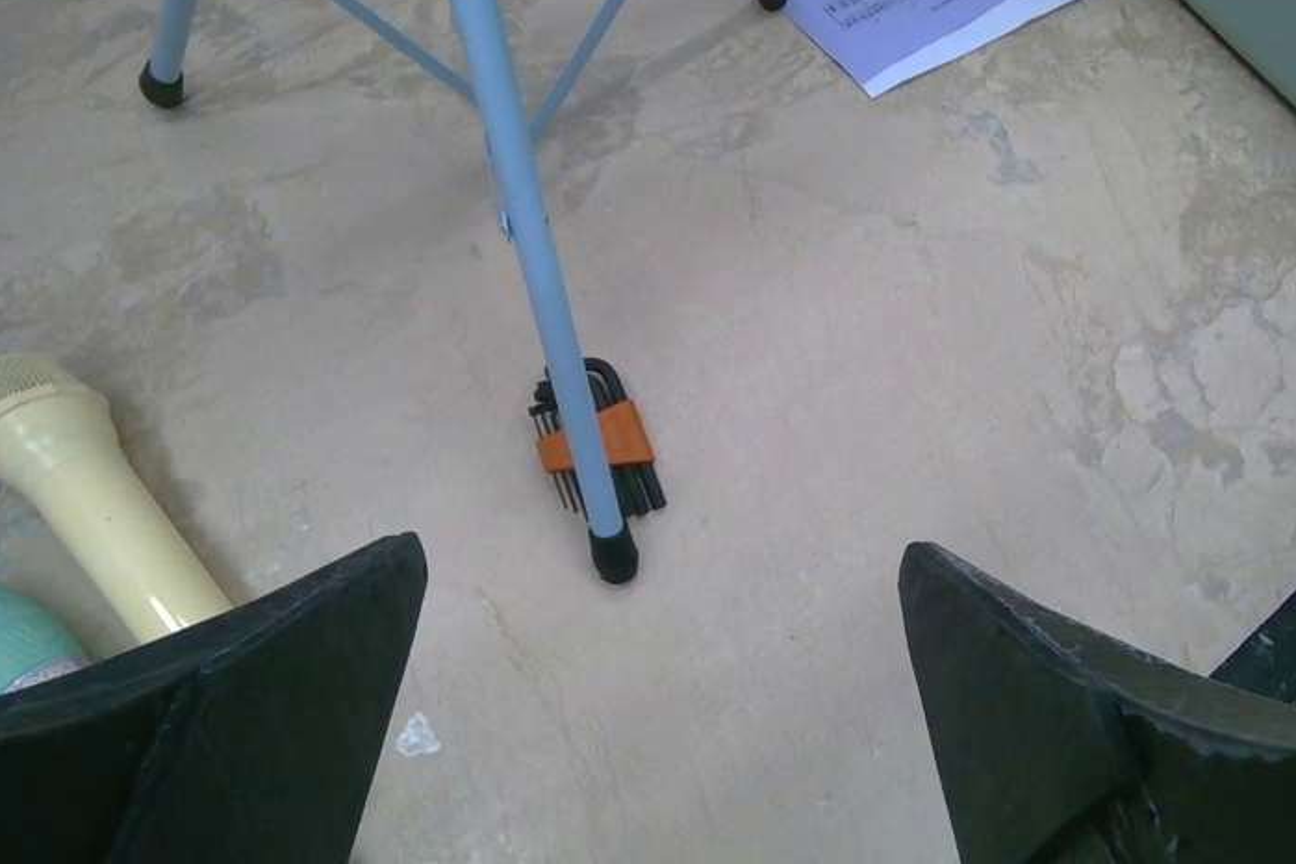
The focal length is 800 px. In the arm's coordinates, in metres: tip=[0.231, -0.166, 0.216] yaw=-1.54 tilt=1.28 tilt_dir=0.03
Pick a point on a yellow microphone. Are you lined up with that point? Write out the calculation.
Yellow microphone: at (38, 427)
Going straight down, the gripper lands at: (667, 693)
Offset right in the picture ≈ -0.257 m
Offset up in the picture ≈ 0.093 m
Picture right, in the arm's axes = (cos(yaw), sin(yaw)) = (cos(-1.54), sin(-1.54)) = (0.031, -1.000)
Picture up, in the arm's axes = (-sin(yaw), cos(yaw)) = (1.000, 0.031)
Move = offset right * picture right + offset up * picture up = -0.257 * (0.031, -1.000) + 0.093 * (1.000, 0.031) = (0.085, 0.260) m
Goal = tip + move = (0.231, -0.166) + (0.085, 0.260) = (0.316, 0.094) m
Distance to move = sqrt(0.085^2 + 0.260^2) = 0.274 m
Lined up (within 0.02 m)? 0.274 >= 0.02, so no
